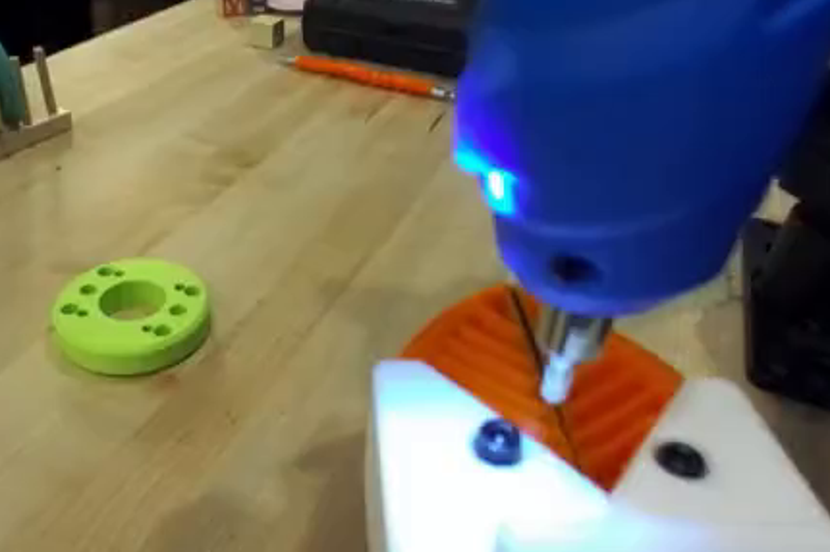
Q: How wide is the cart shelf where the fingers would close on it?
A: not visible
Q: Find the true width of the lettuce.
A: lettuce not found
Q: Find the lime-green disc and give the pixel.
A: (134,319)
